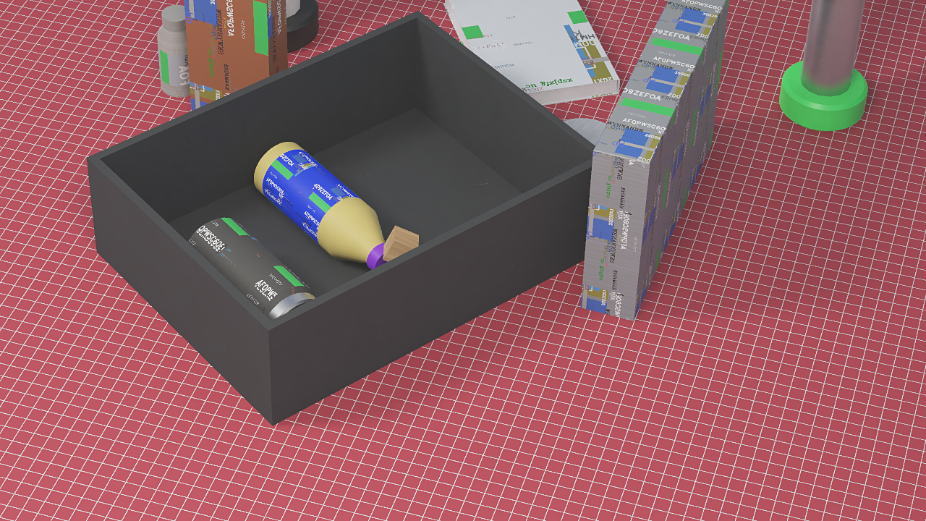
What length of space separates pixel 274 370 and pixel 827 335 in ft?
1.772

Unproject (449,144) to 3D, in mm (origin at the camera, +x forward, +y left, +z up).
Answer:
(2417, 14, 121)

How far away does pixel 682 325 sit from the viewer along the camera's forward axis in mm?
2224

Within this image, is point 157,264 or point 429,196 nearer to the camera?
point 157,264

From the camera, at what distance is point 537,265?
2243 mm

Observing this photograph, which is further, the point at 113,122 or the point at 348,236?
the point at 113,122

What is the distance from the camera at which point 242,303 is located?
2.055m

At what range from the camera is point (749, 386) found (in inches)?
85.19

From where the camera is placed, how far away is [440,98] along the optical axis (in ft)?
7.917

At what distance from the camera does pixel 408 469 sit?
2074mm

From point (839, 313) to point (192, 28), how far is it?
28.13 inches

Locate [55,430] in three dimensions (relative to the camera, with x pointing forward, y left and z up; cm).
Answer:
(209.9, 37.0, -15.4)

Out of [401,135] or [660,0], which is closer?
[401,135]

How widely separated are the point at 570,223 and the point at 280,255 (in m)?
0.288

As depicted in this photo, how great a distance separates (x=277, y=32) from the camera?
7.714 feet

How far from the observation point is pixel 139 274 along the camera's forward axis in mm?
2217

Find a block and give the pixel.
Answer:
(399, 243)

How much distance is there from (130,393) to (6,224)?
0.907 ft
